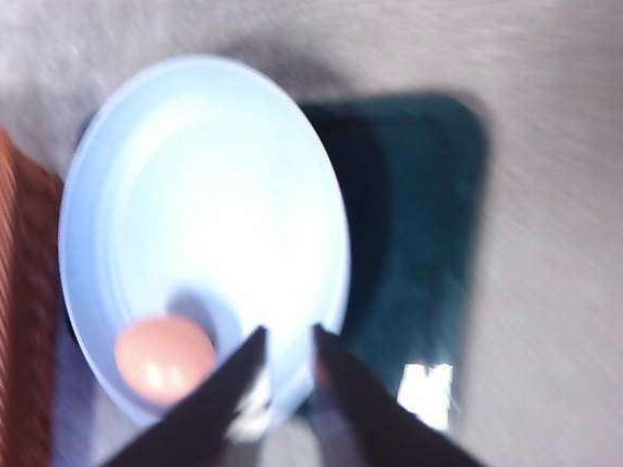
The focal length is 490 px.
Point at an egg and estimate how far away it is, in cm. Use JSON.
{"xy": [165, 355], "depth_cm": 24.7}
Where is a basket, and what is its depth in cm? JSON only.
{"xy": [0, 427], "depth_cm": 30.0}
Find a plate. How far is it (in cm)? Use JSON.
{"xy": [203, 212], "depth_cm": 27.7}
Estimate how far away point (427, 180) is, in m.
0.21
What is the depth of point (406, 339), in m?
0.22
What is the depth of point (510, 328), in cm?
20.0
